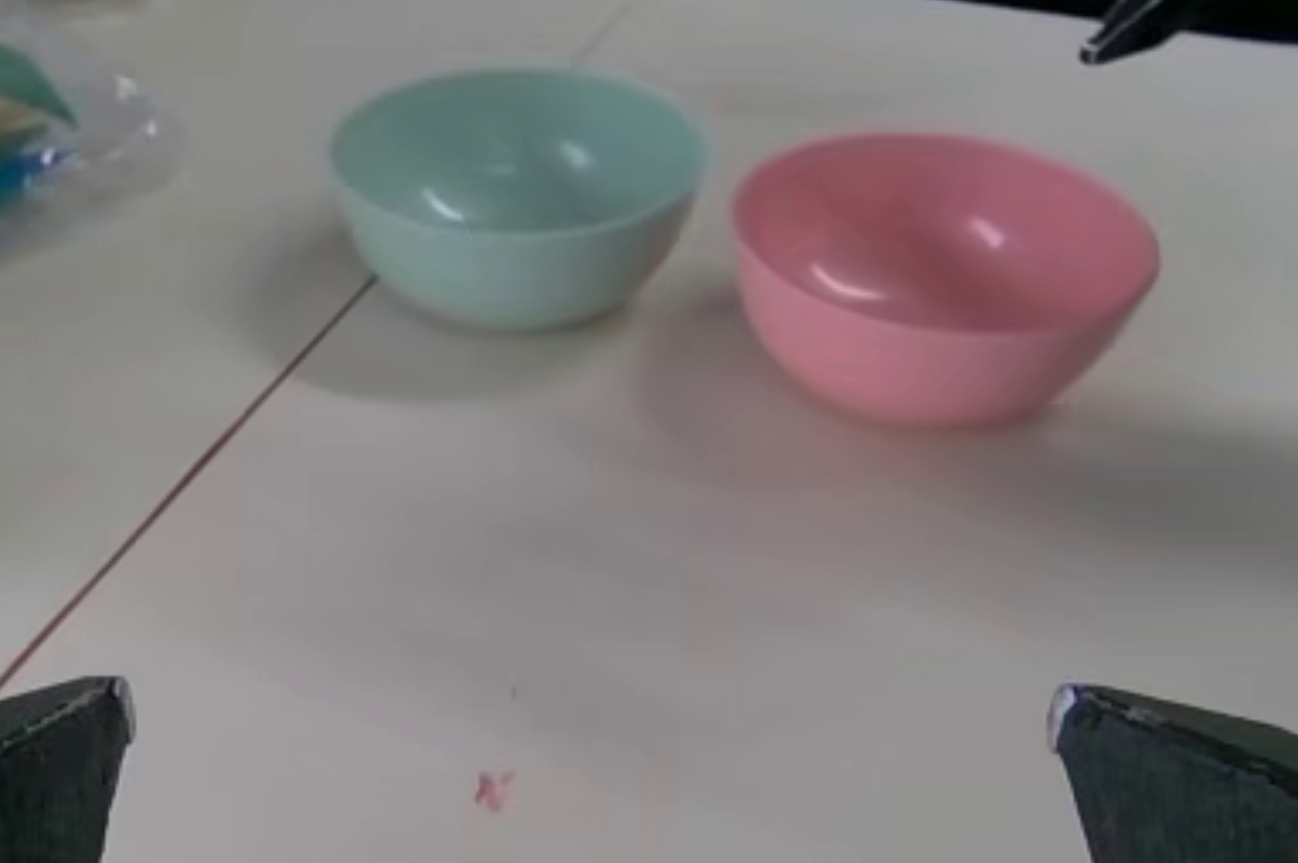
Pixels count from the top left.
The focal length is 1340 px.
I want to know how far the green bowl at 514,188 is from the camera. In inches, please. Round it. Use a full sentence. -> The estimated depth of the green bowl at 514,188 from the camera is 18 inches.
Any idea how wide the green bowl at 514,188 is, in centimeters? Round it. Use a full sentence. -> The real-world width of the green bowl at 514,188 is close to 11 centimeters.
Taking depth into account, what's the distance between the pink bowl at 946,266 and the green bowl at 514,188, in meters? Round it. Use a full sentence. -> The green bowl at 514,188 lies at a distance from the pink bowl at 946,266 of about 0.15 meters.
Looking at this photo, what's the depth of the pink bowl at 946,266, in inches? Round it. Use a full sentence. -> The camera is separated from the pink bowl at 946,266 by 17 inches.
